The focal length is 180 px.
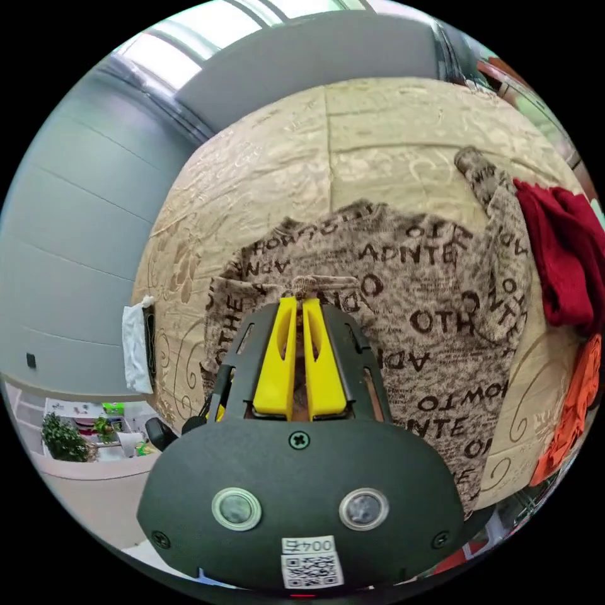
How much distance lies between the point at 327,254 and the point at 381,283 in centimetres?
12.4

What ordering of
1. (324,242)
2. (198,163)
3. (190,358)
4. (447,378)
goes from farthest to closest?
(198,163), (190,358), (324,242), (447,378)

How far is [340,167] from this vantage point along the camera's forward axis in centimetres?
39.1

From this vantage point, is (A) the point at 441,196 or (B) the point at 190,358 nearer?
(A) the point at 441,196

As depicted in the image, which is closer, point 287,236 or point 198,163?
point 287,236

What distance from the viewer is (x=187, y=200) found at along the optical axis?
2.471 ft

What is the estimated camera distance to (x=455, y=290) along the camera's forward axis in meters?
0.244

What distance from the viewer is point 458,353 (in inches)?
8.96

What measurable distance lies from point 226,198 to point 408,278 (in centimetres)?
68.1

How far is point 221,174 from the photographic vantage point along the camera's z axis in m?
0.648

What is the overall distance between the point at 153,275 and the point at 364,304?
41.77 inches

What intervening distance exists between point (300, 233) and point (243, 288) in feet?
0.626

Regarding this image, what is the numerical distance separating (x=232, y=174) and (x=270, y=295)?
0.644 meters

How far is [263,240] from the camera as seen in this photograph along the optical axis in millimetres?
430

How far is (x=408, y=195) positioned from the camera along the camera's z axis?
0.313 metres

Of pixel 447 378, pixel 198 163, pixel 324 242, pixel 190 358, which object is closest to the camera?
pixel 447 378

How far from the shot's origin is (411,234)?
29.6 cm

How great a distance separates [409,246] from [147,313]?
103.9 centimetres

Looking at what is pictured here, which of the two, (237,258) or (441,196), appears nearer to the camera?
(441,196)

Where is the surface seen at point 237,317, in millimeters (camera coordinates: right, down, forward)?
(-161, 26, 418)

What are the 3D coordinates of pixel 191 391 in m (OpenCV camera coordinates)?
(-0.370, 0.278, 0.477)

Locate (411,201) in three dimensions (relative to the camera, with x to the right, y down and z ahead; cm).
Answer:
(24.5, -23.9, 31.0)

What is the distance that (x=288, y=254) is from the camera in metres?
0.401
